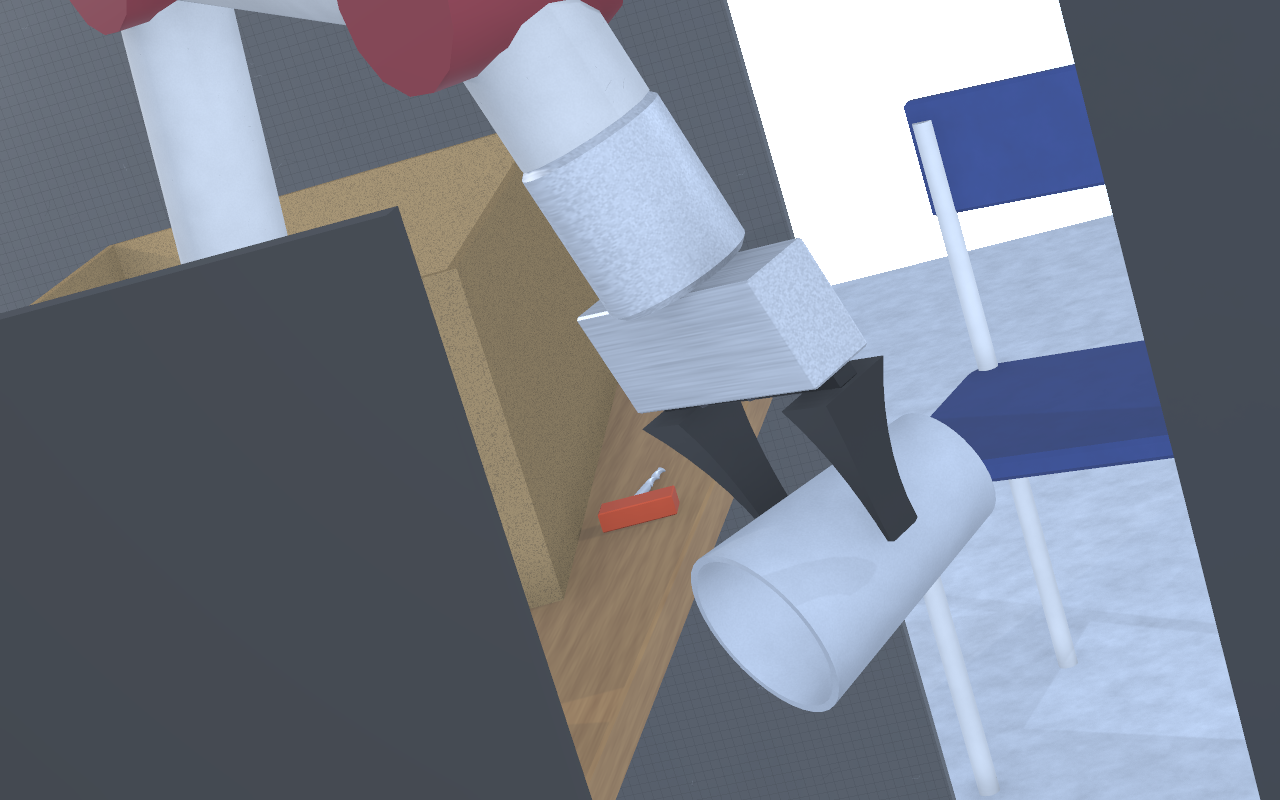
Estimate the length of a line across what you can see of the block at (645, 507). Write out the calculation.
Real size ≈ 5.5 cm
Opposite edges: (599, 519), (677, 499)
Size in pixels = √((677 − 599)² + (519 − 499)²) = 81 px
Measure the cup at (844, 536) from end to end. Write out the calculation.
Real size ≈ 12.1 cm
Opposite edges: (739, 665), (938, 421)
Size in pixels = √((938 − 739)² + (665 − 421)²) = 315 px
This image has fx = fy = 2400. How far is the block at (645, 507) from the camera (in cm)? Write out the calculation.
Distance from the camera = focal length × real size ÷ size in pixels = 2400 × 5.5 ÷ 81 = 163.0 cm
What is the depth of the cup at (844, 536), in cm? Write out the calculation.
Distance from the camera = focal length × real size ÷ size in pixels = 2400 × 12.1 ÷ 315 = 92.2 cm
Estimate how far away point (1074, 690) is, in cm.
336.6
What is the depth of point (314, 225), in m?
2.05
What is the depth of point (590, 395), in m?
1.83
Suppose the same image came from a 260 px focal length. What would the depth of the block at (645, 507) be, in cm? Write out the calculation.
Distance from the camera = focal length × real size ÷ size in pixels = 260 × 5.5 ÷ 81 = 17.7 cm
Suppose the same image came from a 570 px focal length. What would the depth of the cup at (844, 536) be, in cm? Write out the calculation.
Distance from the camera = focal length × real size ÷ size in pixels = 570 × 12.1 ÷ 315 = 21.9 cm
